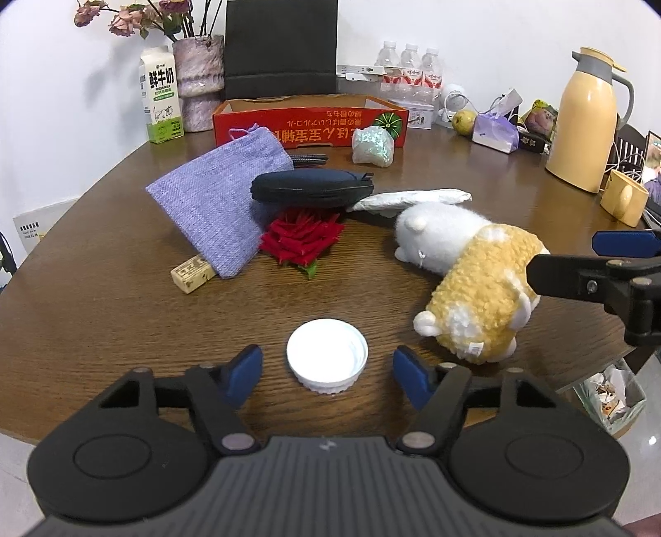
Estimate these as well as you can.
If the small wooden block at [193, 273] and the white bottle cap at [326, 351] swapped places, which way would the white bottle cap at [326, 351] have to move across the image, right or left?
Left.
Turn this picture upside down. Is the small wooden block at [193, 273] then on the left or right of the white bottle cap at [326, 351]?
Right.
